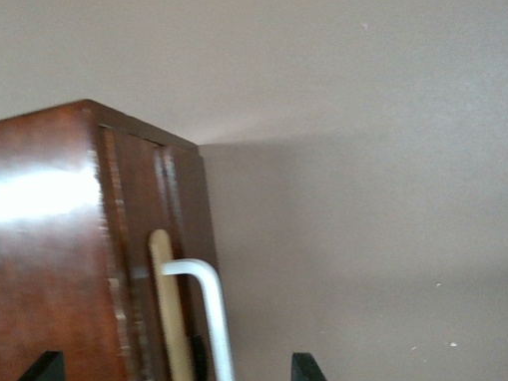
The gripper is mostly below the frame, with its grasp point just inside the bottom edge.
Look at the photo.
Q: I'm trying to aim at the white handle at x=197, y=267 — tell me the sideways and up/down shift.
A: 0.7cm to the right / 3.2cm up.
